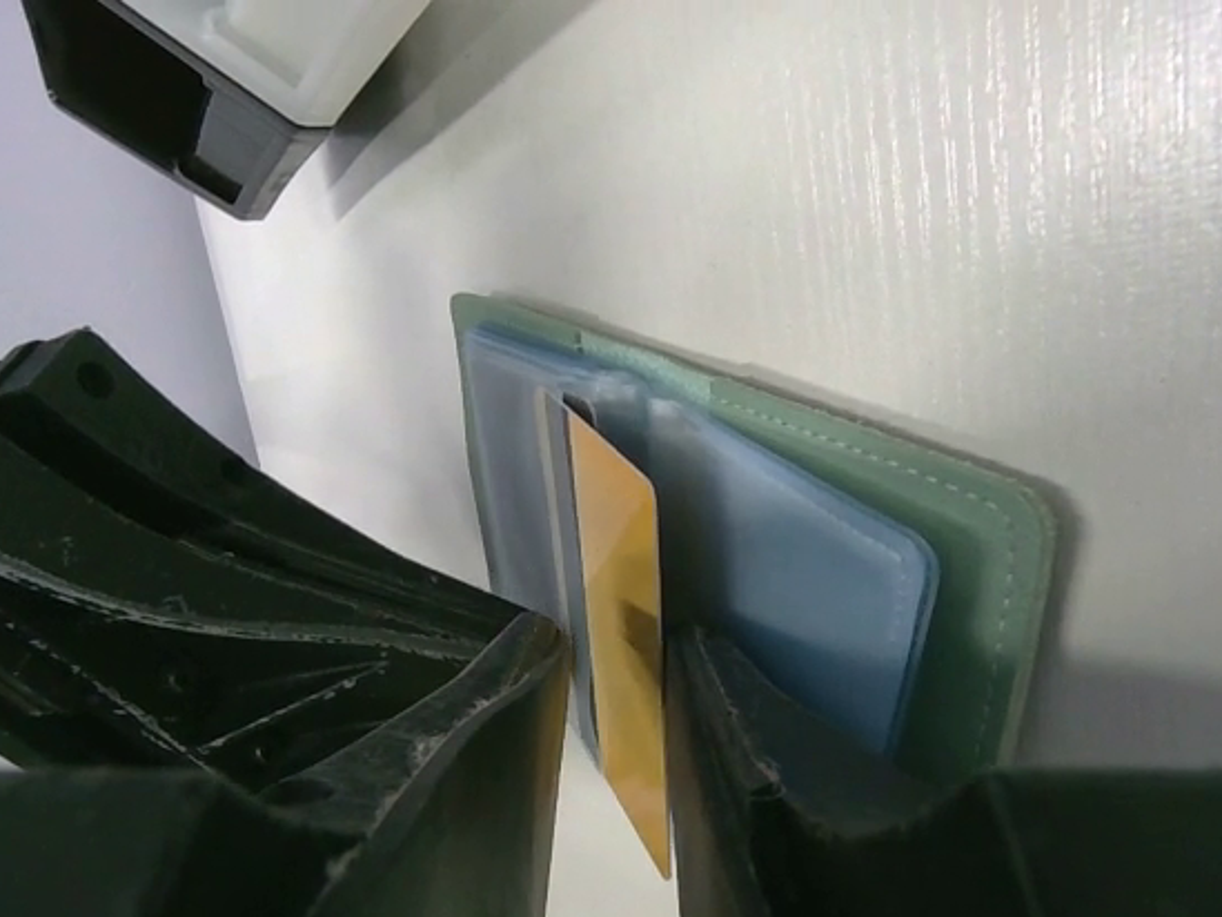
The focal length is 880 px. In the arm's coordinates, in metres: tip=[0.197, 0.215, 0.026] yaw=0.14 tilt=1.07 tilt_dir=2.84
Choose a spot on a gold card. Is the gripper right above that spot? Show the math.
Gold card: pixel (617, 557)
Going straight down, the gripper lands at: (642, 627)
Gap right in the image ≈ -0.008 m
Gap up in the image ≈ 0.009 m
Image right, in the arm's axes = (cos(yaw), sin(yaw)) = (cos(0.14), sin(0.14)) = (0.990, 0.140)
Image up, in the arm's axes = (-sin(yaw), cos(yaw)) = (-0.140, 0.990)
Move = gap right × image right + gap up × image up = -0.008 × (0.990, 0.140) + 0.009 × (-0.140, 0.990) = (-0.009, 0.008) m
Goal = tip + move = (0.197, 0.215) + (-0.009, 0.008) = (0.188, 0.223) m
Distance to move = √((-0.009)² + 0.008²) = 0.012 m
Lined up (within 0.02 m)? 0.012 < 0.02, so yes
